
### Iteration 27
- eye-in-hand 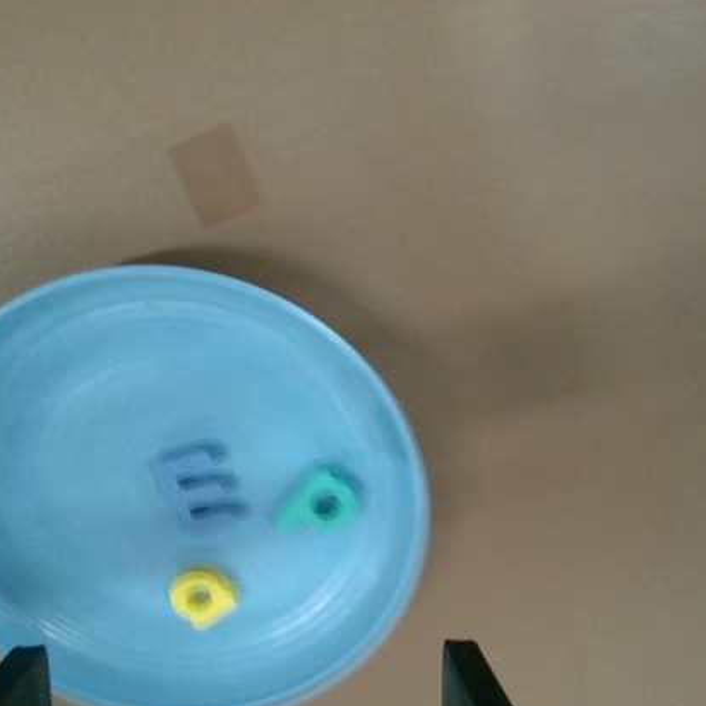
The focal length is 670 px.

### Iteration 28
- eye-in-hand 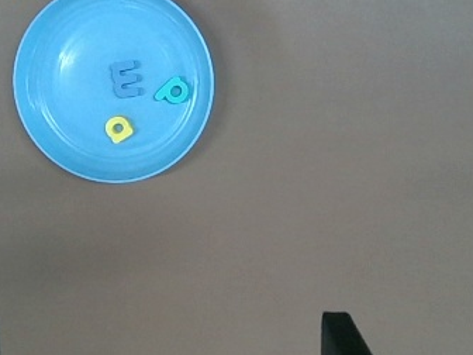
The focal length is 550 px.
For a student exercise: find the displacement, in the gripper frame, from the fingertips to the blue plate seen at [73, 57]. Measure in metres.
0.116 metres to the left; 0.090 metres up; 0.399 metres forward
